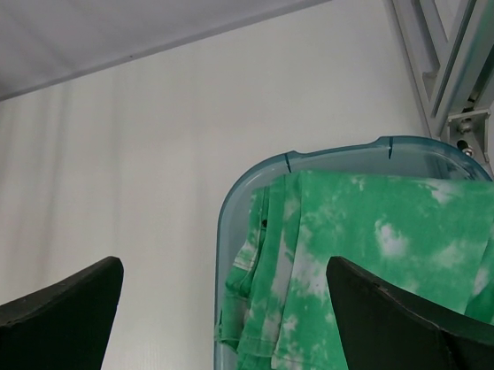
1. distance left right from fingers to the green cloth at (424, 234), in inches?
right 6.1 inches
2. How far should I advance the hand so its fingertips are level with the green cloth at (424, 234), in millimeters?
81 millimeters
